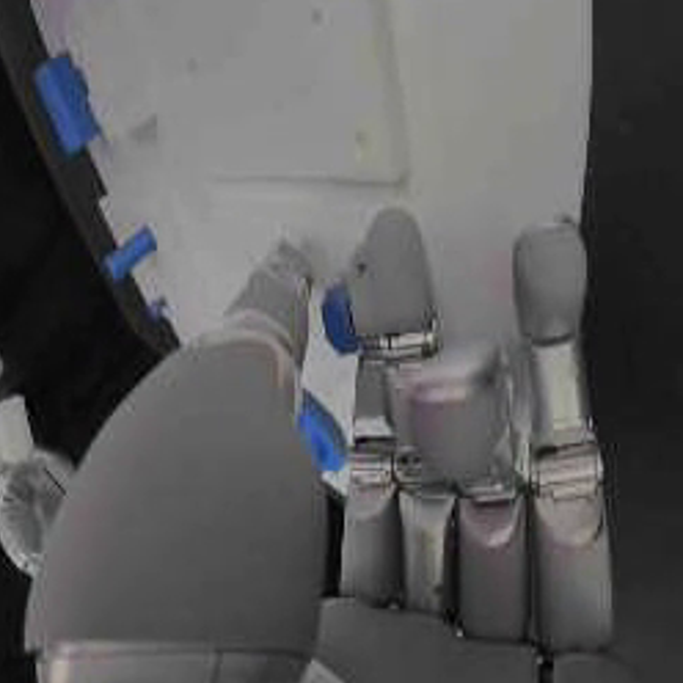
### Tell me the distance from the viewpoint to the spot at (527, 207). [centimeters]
9cm

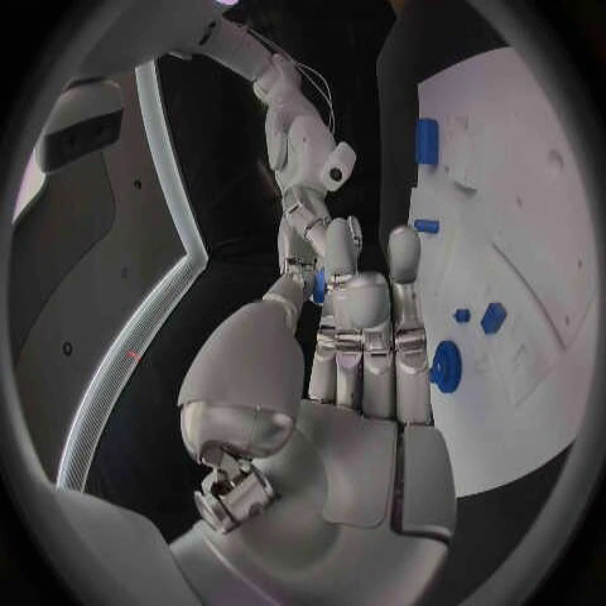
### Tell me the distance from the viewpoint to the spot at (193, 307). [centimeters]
135cm

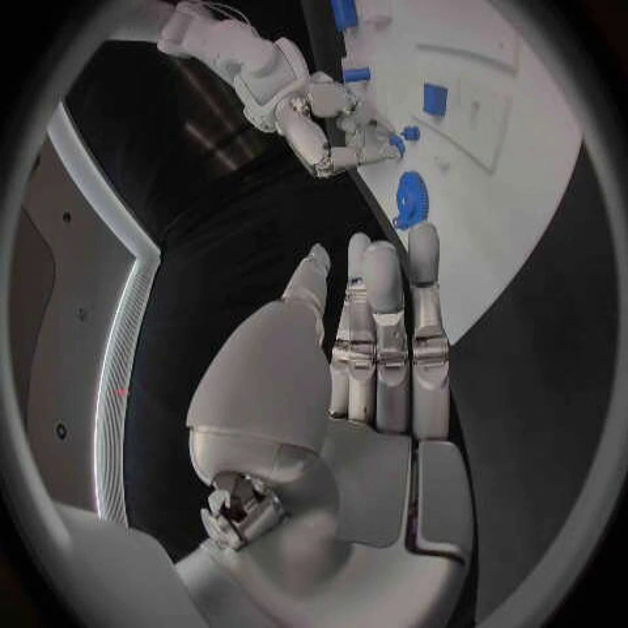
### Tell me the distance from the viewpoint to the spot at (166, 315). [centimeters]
104cm

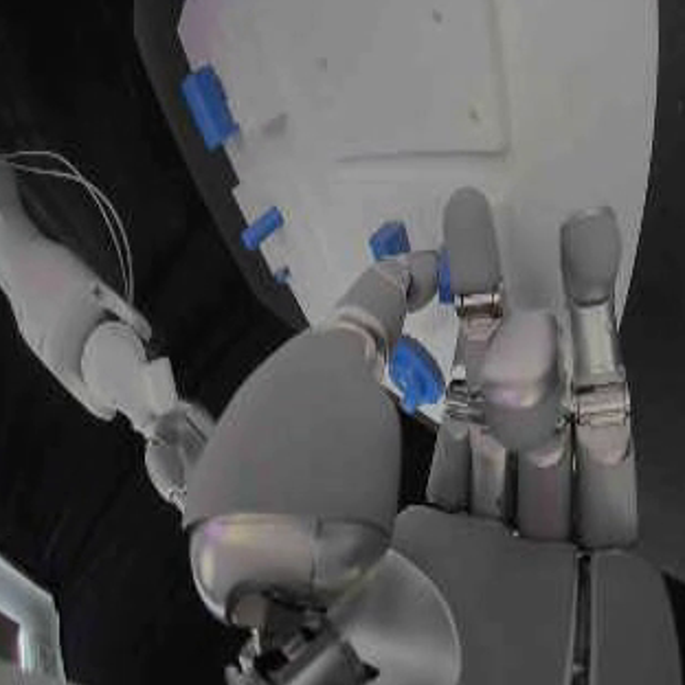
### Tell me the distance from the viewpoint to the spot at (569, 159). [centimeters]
7cm

